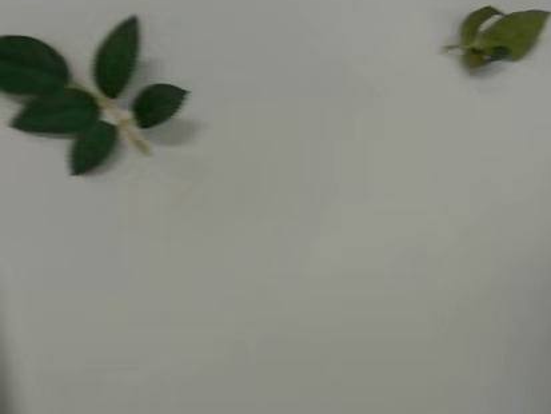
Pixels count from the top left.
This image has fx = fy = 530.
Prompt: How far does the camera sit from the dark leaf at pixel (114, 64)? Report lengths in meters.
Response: About 0.370 m.

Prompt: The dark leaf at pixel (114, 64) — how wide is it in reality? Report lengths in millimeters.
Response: Around 27 mm across.

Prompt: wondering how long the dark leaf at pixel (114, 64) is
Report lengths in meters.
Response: Around 0.056 m long.

